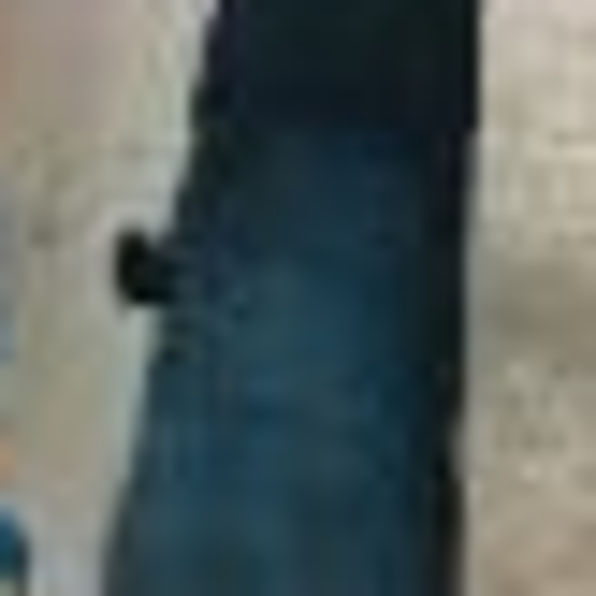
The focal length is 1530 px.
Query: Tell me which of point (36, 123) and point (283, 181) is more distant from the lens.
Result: Point (36, 123)
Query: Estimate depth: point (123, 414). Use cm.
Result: 24.4 cm
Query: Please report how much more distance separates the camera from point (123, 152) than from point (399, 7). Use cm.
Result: 10.7 cm
